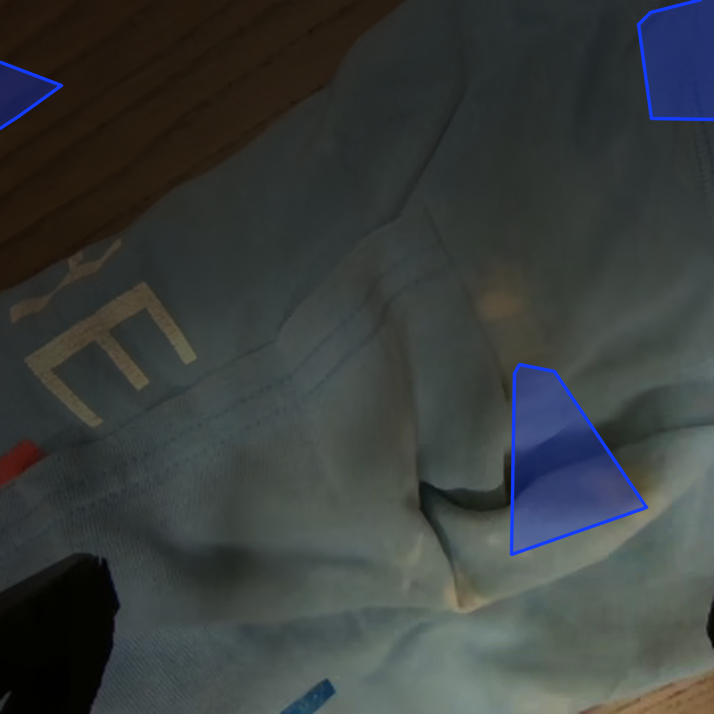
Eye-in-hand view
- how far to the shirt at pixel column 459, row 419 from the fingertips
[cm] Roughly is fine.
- 7 centimeters
